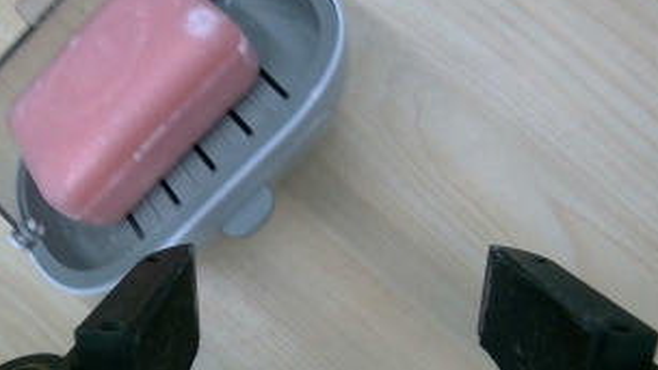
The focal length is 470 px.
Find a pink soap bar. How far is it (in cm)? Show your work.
Position in the image: (156, 68)
Opposite edges: (67, 41), (183, 154)
Apparent span = √((183 − 67)² + (154 − 41)²) = 162 px
Physical span ≈ 5.5 cm
Distance from the camera = focal length × physical span / apparent span = 470 × 5.5 / 162 = 16.0 cm
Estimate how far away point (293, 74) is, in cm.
16.9
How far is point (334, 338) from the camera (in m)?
0.201
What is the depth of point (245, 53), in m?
0.156
